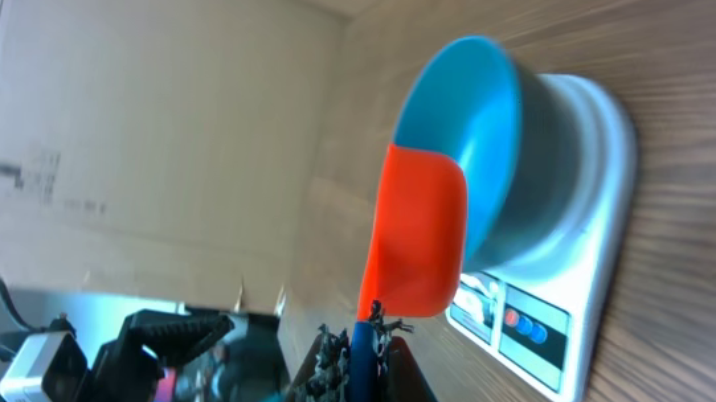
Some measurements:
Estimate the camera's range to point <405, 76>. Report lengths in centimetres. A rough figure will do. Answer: 64 cm
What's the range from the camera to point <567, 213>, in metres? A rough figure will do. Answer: 0.26 m
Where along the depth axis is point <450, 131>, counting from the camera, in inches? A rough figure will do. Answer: 14 in
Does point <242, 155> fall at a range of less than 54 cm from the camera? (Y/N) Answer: N
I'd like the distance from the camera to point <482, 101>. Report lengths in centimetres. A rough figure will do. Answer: 34 cm
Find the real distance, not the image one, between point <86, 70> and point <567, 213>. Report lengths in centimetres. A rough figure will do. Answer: 94 cm
